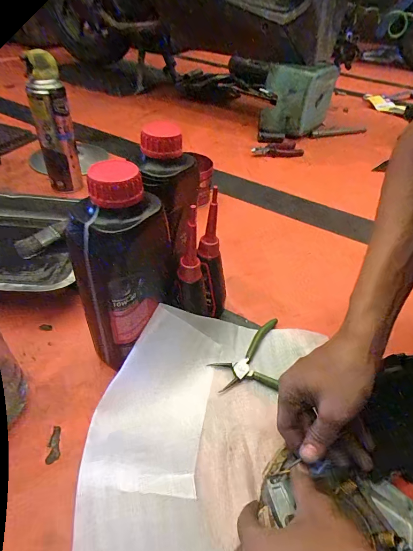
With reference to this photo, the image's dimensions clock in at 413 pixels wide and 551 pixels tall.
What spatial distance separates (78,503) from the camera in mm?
279

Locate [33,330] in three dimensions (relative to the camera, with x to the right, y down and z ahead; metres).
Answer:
(-0.229, 0.073, 0.429)

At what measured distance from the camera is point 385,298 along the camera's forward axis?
28.4 centimetres

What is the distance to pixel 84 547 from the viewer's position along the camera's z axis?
261 millimetres

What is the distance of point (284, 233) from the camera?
634mm

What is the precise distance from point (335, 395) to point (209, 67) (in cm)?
211.2

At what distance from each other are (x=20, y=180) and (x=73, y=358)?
503 millimetres

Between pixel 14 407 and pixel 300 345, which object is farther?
pixel 300 345

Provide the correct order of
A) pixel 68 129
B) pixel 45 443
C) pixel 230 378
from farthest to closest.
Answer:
pixel 68 129
pixel 230 378
pixel 45 443

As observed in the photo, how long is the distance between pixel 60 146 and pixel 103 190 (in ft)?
1.666

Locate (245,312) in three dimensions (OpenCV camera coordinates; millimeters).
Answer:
(58, 55, 479)

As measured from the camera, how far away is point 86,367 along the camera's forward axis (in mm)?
400

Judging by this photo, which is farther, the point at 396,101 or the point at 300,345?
the point at 396,101

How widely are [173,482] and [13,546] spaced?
15.3 centimetres

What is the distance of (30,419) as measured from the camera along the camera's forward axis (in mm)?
343

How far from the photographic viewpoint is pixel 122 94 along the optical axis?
3.915 feet

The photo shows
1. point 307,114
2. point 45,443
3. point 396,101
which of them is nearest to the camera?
point 45,443

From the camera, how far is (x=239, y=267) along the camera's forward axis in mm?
559

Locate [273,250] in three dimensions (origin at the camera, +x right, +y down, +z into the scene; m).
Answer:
(0.124, -0.046, 0.602)

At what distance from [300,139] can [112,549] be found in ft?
3.515

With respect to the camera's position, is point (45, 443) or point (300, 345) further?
point (300, 345)

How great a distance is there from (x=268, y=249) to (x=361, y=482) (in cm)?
38.5

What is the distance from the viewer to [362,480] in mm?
306
